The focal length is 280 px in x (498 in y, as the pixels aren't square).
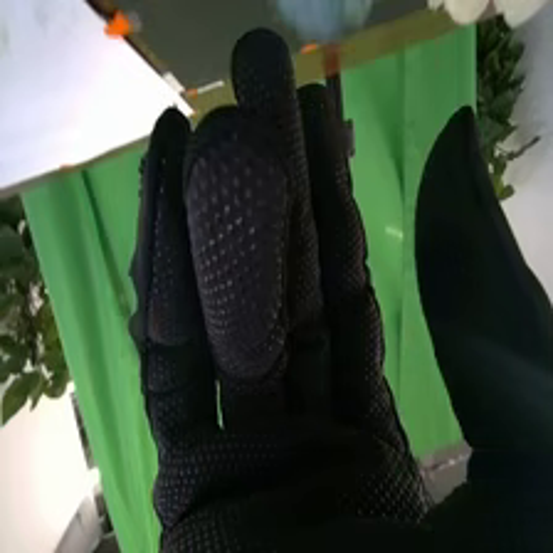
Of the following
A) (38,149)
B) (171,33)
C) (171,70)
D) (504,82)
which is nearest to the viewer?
(171,33)

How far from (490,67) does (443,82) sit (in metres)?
1.70

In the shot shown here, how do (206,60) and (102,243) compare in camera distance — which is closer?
(206,60)

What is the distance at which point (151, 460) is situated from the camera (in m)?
1.36

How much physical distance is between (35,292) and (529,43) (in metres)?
4.42

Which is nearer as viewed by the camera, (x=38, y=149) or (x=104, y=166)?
(x=38, y=149)

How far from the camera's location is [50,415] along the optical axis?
9.006 ft

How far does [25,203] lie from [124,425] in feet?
2.20

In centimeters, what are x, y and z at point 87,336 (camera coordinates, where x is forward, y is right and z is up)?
(122.5, -84.9, -15.5)

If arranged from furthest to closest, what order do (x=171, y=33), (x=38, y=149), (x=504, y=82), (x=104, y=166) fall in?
(x=504, y=82) > (x=104, y=166) > (x=38, y=149) > (x=171, y=33)

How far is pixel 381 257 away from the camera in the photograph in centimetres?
127.4

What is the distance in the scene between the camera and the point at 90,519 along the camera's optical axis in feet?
9.95

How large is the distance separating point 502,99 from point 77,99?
123.10 inches

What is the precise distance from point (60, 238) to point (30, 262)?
1653 millimetres

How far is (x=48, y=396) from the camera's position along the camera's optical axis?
2583 millimetres

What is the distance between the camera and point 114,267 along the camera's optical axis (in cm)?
124.5

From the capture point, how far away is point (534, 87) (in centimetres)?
235.0

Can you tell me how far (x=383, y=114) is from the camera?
1192 millimetres

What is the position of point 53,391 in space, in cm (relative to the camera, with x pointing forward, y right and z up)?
(259.0, -212.1, -61.5)

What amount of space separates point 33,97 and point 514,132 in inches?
130.60

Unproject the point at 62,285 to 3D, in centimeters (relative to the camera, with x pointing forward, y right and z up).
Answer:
(117.4, -91.9, -2.5)

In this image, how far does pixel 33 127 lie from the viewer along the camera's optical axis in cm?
21.0

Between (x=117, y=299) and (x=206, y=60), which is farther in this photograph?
(x=117, y=299)
